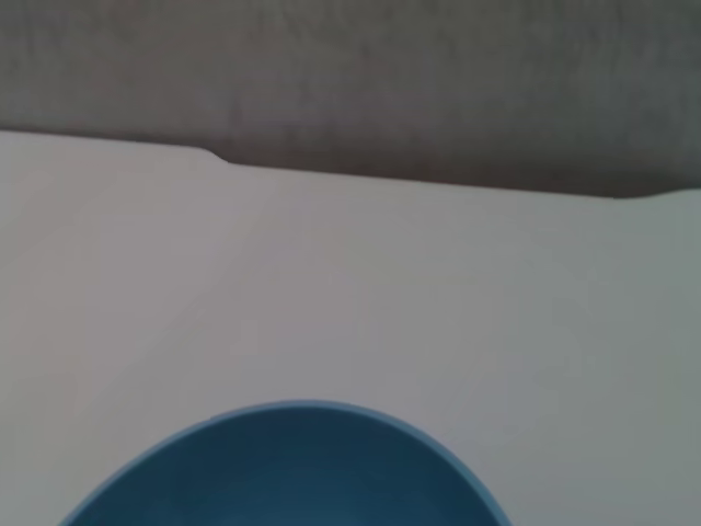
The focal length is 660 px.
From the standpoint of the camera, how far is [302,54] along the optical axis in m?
0.521

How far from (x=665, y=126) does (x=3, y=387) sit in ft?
1.427

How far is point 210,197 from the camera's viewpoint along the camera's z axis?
1.718ft

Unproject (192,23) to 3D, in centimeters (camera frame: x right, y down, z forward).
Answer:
(-13.5, -19.6, 54.4)

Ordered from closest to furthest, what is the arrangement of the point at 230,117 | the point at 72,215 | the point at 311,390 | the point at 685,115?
the point at 311,390
the point at 685,115
the point at 72,215
the point at 230,117

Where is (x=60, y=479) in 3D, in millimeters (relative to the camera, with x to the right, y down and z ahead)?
(-138, 100, 311)

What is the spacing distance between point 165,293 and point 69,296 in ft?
0.207

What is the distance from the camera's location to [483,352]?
0.356m

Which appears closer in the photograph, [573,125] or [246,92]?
[573,125]

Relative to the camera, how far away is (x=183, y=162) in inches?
22.85

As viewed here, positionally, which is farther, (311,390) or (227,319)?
(227,319)

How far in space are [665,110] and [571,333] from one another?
180 mm

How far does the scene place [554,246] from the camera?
1.401 feet

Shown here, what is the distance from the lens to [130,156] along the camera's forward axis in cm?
60.1

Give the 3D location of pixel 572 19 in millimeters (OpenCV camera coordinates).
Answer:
(138, -158, 430)

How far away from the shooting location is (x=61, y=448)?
0.326m

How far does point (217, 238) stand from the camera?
1.553 feet

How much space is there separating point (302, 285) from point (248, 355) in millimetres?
68

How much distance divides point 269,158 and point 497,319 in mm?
294

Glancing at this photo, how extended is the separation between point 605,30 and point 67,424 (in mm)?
392

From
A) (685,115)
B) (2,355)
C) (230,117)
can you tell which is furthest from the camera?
(230,117)

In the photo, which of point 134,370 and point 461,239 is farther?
point 461,239

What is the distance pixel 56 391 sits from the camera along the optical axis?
359 millimetres
